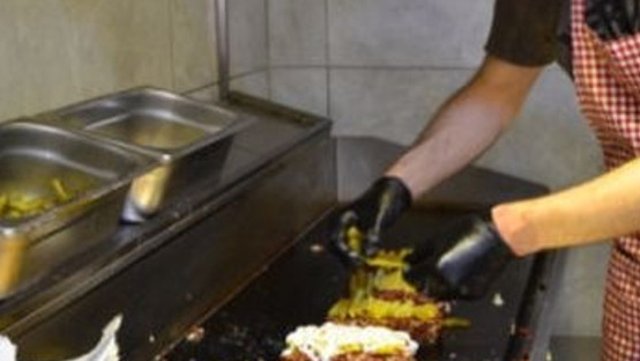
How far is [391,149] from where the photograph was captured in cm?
300

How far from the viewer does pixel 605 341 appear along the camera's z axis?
1.86m

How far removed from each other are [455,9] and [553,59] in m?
1.09

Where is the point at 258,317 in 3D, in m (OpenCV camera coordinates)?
(-0.10, 0.23, 2.03)

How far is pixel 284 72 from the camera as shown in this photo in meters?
3.08

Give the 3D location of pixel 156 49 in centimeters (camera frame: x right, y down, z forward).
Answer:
(-33, -27, 250)

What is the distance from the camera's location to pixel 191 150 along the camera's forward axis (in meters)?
1.88

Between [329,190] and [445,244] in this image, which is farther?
[329,190]

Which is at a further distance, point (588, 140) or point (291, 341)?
point (588, 140)

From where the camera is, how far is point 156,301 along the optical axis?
1.90 m

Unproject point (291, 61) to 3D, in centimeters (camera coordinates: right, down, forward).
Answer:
(-7, -30, 307)

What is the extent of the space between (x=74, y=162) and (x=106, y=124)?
0.91 feet

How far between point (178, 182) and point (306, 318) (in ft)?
1.05

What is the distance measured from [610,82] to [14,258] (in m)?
0.84

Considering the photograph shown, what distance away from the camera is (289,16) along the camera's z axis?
10.0 feet

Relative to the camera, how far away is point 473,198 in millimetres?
2821

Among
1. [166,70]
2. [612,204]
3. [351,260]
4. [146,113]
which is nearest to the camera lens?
[612,204]

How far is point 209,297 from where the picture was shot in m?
2.10

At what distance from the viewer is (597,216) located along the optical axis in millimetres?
1487

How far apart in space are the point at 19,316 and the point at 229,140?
62cm

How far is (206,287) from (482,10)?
3.90ft

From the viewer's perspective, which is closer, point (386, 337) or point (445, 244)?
point (445, 244)

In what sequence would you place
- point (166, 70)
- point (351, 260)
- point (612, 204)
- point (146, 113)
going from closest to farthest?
point (612, 204), point (351, 260), point (146, 113), point (166, 70)
